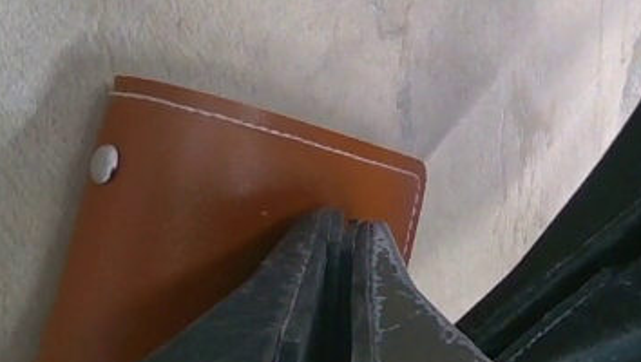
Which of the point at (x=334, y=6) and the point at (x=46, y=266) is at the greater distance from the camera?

The farther one is the point at (x=334, y=6).

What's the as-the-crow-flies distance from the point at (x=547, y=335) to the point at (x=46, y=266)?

9.2cm

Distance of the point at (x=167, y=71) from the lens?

15.4cm.

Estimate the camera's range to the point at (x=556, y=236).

I'd estimate 15.0cm.

